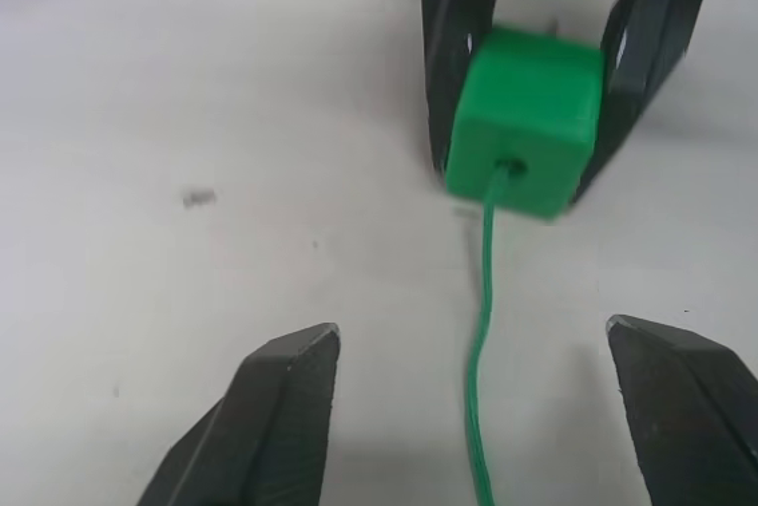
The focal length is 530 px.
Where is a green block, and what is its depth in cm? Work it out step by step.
Position in the image: (527, 115)
Endpoints: (458, 103), (594, 139)
Span in the image = sqrt((594 - 458)**2 + (139 - 103)**2) = 141 px
Physical span ~ 2.8 cm
Depth = focal length * physical span / span in the image = 530 * 2.8 / 141 = 10.5 cm
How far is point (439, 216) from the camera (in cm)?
12.1
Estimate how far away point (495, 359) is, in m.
0.106
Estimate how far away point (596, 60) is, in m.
0.110
